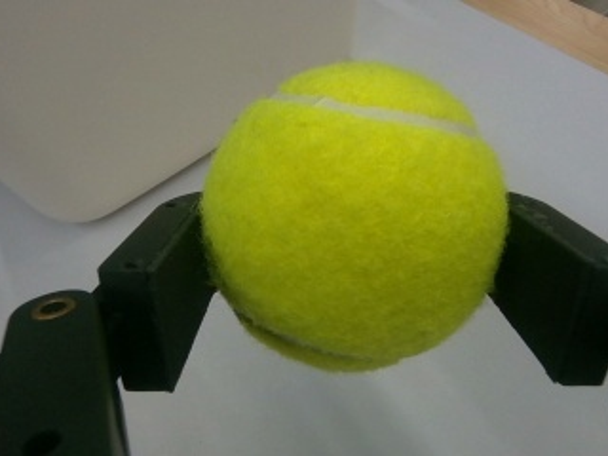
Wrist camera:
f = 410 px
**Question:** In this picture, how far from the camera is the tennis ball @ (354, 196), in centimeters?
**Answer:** 7.1 centimeters

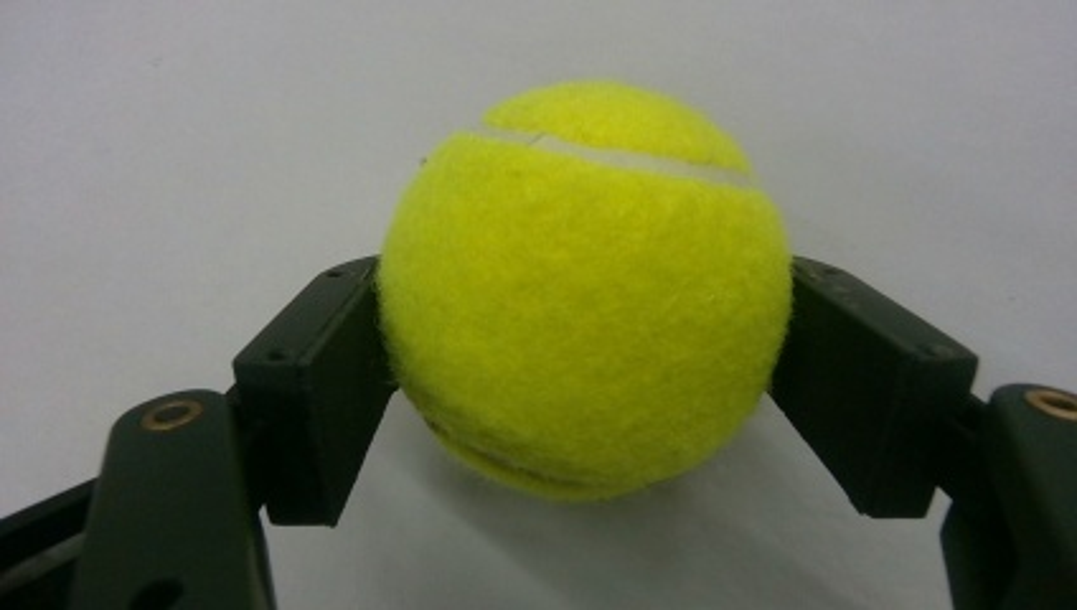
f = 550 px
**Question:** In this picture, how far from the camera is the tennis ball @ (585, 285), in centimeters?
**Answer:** 7.0 centimeters

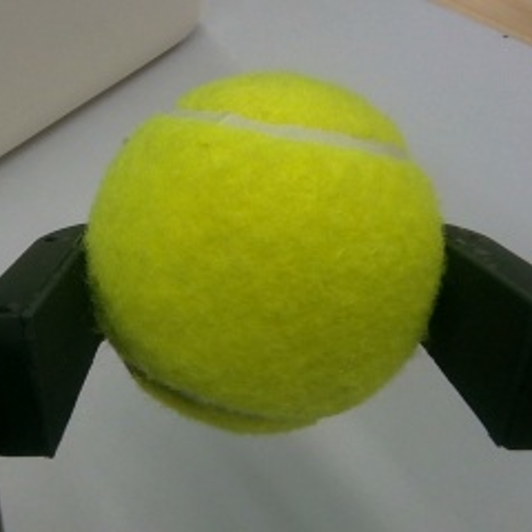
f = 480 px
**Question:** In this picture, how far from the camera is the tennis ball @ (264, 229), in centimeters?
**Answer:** 7.1 centimeters

